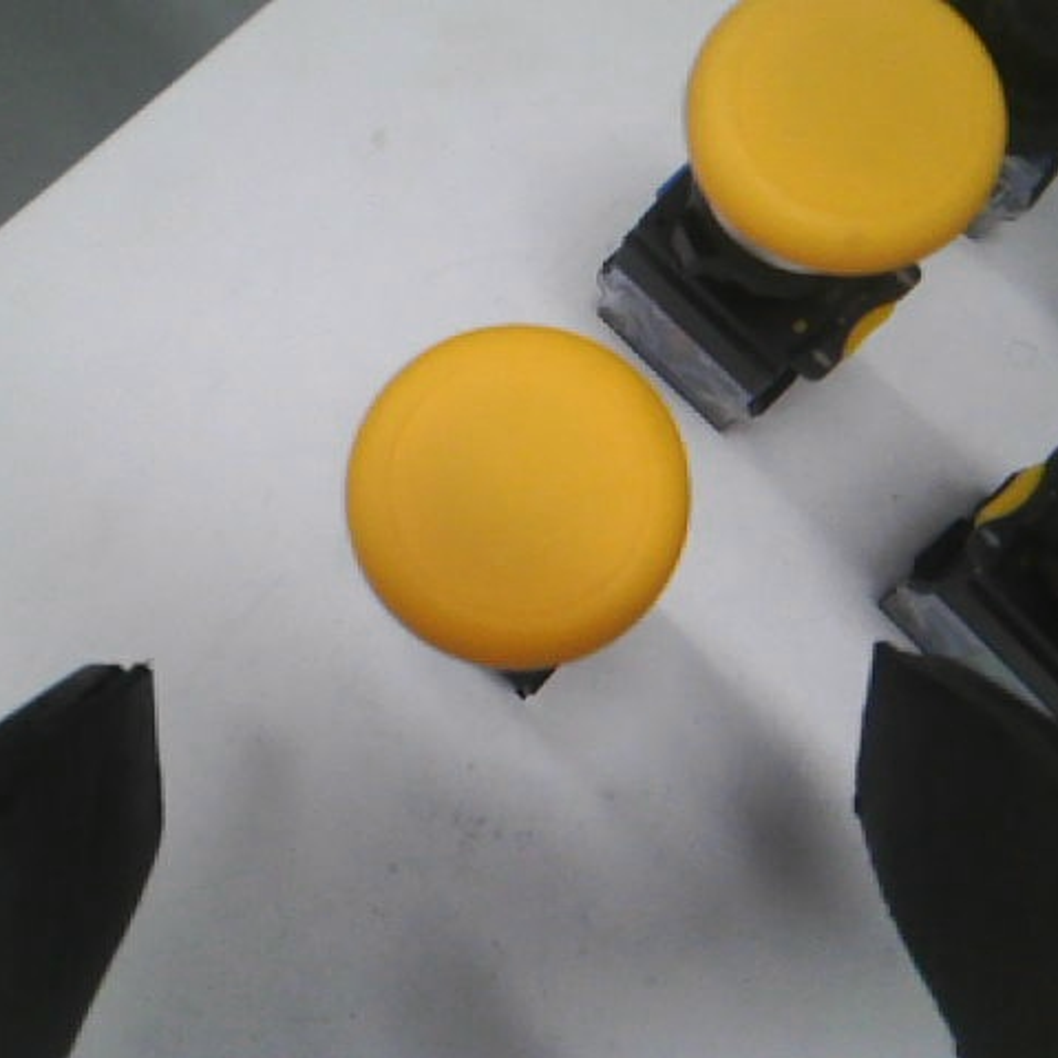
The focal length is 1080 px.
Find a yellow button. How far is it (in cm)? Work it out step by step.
Position in the image: (520, 473)
Edge pixels: (347, 498), (688, 498)
Apparent span = 688 - 347 = 341 px
Real span ~ 3.7 cm
Distance = focal length * real span / apparent span = 1080 * 3.7 / 341 = 11.7 cm
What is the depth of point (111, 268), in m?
0.20
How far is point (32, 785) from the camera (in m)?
0.08
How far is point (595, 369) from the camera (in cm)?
12.1
